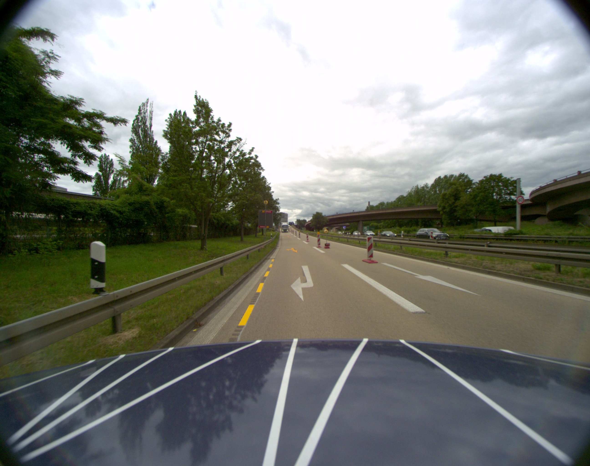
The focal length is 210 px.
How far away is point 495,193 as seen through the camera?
4007cm

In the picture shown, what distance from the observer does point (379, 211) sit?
6908cm

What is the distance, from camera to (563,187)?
105ft

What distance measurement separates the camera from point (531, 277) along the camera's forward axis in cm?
594

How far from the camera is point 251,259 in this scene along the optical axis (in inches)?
471

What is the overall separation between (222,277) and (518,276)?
29.5 feet

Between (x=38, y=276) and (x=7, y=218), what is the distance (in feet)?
15.2

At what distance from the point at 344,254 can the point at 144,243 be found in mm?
14482

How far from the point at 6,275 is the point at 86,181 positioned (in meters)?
4.53

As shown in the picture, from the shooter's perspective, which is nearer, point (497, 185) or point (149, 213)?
point (149, 213)

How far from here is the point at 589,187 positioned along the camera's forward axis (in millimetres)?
29407

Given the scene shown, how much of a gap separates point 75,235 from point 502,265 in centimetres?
1846

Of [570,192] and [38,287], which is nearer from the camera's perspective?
[38,287]

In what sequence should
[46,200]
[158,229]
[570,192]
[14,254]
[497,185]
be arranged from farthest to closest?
[497,185] > [570,192] > [158,229] > [46,200] > [14,254]

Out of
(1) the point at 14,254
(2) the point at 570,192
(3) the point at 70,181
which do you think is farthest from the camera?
(2) the point at 570,192

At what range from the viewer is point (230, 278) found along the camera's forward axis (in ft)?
23.2

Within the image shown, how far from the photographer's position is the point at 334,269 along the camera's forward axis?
9001 millimetres

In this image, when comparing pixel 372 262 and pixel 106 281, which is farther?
pixel 372 262

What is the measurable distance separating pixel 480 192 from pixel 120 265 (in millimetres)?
57698

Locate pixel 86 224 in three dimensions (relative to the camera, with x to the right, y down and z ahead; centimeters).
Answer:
(-1089, -56, 1075)

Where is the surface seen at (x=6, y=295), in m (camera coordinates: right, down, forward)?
(-6.32, 1.30, 4.51)

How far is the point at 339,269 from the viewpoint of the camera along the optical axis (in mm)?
9014

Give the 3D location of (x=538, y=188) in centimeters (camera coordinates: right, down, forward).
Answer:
(4455, -859, 3811)
